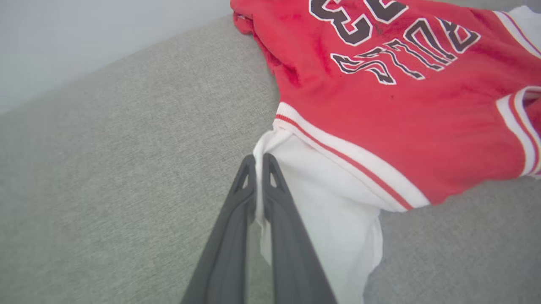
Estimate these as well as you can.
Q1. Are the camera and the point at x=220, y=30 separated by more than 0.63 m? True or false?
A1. false

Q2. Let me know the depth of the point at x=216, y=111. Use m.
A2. 0.198 m

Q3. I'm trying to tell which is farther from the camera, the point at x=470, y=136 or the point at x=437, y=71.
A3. the point at x=437, y=71

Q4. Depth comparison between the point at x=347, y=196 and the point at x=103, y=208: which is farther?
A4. the point at x=103, y=208

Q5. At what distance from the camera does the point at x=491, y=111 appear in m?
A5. 0.158 m

